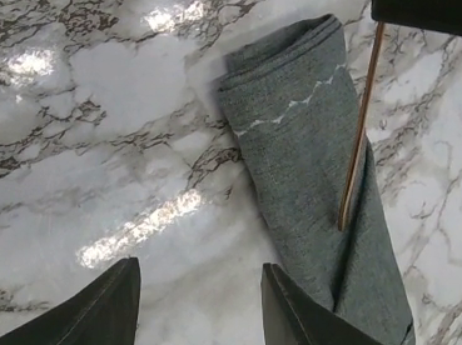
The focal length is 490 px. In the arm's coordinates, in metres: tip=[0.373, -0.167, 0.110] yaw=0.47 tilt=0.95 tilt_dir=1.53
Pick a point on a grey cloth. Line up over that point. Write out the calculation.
Grey cloth: pixel (286, 89)
Where the gripper would land: (91, 240)
Error right in the image ~ 0.086 m
Error up in the image ~ 0.071 m
Image right, in the arm's axes = (cos(yaw), sin(yaw)) = (cos(0.47), sin(0.47)) = (0.892, 0.453)
Image up, in the arm's axes = (-sin(yaw), cos(yaw)) = (-0.453, 0.892)
Move = error right * image right + error up * image up = 0.086 * (0.892, 0.453) + 0.071 * (-0.453, 0.892) = (0.045, 0.102) m
Goal = tip + move = (0.373, -0.167) + (0.045, 0.102) = (0.418, -0.065) m
Length of the move = sqrt(0.045**2 + 0.102**2) = 0.111 m
Lined up before the move (within 0.02 m)? 0.111 >= 0.02, so no
